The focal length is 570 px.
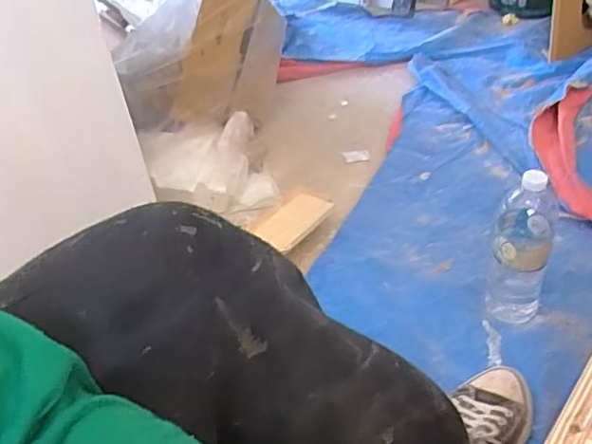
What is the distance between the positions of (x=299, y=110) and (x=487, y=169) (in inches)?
19.72

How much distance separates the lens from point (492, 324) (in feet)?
2.784

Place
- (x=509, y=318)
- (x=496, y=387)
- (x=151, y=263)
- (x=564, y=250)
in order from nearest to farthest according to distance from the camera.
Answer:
(x=151, y=263) → (x=496, y=387) → (x=509, y=318) → (x=564, y=250)

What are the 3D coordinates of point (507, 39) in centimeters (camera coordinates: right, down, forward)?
(58.4, -50.5, 159.0)

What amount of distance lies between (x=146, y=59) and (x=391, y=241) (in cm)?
57.4

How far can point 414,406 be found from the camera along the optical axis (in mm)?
525

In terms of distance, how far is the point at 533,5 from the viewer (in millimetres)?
1602

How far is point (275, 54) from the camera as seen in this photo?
1.245 m

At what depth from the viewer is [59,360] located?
29.3cm

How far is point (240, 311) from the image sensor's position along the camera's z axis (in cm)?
36.5

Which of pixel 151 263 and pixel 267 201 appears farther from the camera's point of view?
pixel 267 201

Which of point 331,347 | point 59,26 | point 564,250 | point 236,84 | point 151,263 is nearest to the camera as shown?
point 151,263

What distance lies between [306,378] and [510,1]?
1568 mm

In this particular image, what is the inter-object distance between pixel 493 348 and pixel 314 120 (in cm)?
75.4

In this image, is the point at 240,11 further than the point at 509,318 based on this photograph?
Yes

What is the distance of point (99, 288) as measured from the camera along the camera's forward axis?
33.0cm

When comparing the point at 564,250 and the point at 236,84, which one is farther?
the point at 236,84

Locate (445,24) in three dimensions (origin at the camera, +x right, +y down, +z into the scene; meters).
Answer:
(0.457, -0.605, 1.759)

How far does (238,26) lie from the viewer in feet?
3.655

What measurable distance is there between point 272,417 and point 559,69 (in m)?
1.294

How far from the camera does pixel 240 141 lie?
1206mm

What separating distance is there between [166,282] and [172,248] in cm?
2.1

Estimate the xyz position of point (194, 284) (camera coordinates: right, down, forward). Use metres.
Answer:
(-0.060, 0.037, 0.340)
